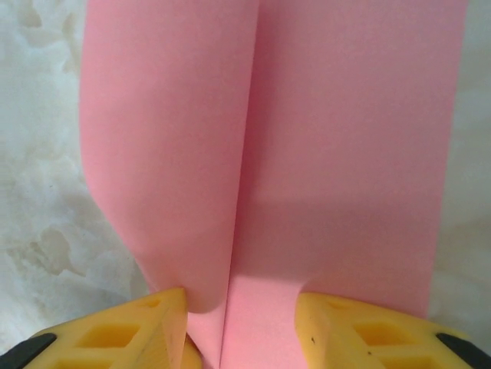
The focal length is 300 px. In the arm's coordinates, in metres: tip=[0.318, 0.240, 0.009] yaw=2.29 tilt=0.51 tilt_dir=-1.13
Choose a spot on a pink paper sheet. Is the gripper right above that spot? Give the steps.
Pink paper sheet: pixel (350, 86)
Where the gripper would land: (252, 295)
Gap right in the image: about 0.023 m
Gap up in the image: about 0.063 m
Image right, in the arm's axes = (cos(yaw), sin(yaw)) = (cos(2.29), sin(2.29)) = (-0.659, 0.752)
Image up, in the arm's axes = (-sin(yaw), cos(yaw)) = (-0.752, -0.659)
Move = gap right * image right + gap up * image up = 0.023 * (-0.659, 0.752) + 0.063 * (-0.752, -0.659) = (-0.063, -0.024) m
Target = tip + move = (0.318, 0.240) + (-0.063, -0.024) = (0.255, 0.216) m
Length of the move = sqrt((-0.063)^2 + (-0.024)^2) = 0.067 m
Lined up (within 0.02 m)? 0.067 >= 0.02, so no
